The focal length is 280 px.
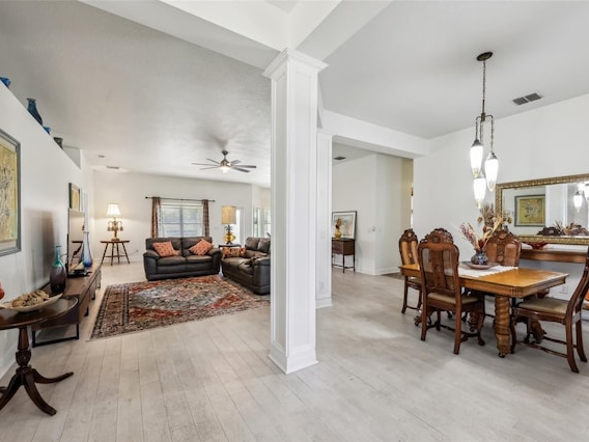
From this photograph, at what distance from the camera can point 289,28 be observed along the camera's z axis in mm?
2165

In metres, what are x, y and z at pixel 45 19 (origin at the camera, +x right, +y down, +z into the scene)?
(-1.86, -1.51, 2.02)

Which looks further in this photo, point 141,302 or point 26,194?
point 141,302

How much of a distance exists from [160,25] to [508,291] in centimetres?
323

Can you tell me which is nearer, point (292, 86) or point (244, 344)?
point (292, 86)

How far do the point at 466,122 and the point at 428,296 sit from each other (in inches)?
122

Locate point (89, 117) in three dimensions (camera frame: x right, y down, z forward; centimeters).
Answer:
(-297, -149, 392)

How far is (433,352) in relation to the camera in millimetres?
2525

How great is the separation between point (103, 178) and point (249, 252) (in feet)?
17.4

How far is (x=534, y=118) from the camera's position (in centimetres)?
393

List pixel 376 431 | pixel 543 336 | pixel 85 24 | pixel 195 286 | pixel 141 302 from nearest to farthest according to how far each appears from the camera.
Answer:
pixel 376 431, pixel 85 24, pixel 543 336, pixel 141 302, pixel 195 286

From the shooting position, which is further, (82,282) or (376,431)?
(82,282)

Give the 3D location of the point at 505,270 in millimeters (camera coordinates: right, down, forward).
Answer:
(2159, 504, 2885)

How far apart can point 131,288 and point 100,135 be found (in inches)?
107

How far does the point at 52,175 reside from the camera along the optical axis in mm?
3641

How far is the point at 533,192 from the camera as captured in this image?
157 inches

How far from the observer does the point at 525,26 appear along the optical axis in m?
2.27

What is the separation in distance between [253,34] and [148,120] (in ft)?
9.12

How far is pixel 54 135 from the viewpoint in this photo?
15.2 feet

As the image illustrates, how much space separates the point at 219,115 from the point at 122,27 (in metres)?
1.77

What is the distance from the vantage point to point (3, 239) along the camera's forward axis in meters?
2.13

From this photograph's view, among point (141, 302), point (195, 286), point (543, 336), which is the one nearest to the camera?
point (543, 336)

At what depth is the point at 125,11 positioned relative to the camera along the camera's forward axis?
170cm
